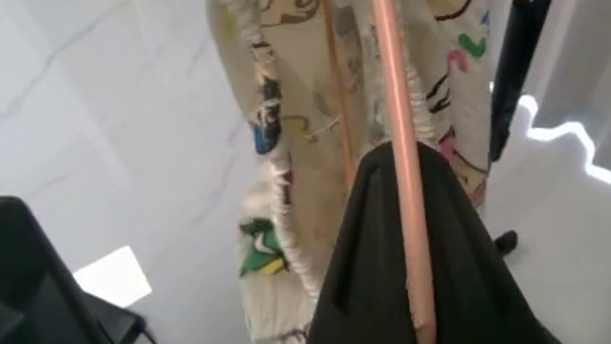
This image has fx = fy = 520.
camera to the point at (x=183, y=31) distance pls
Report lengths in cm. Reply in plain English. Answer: Seen from the camera, the point at (x=183, y=31) lies at a depth of 173.4 centimeters.
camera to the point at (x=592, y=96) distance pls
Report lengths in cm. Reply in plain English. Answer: Seen from the camera, the point at (x=592, y=96) lies at a depth of 125.1 centimeters.
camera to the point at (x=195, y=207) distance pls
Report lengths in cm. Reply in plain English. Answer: Seen from the camera, the point at (x=195, y=207) lies at a depth of 134.9 centimeters.
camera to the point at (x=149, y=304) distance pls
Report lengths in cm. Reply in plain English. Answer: Seen from the camera, the point at (x=149, y=304) lies at a depth of 121.4 centimeters.
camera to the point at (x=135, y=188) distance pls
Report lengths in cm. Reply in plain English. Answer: Seen from the camera, the point at (x=135, y=188) lies at a depth of 139.7 centimeters.
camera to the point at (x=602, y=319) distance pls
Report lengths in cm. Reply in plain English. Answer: Seen from the camera, the point at (x=602, y=319) lies at a depth of 108.0 centimeters.
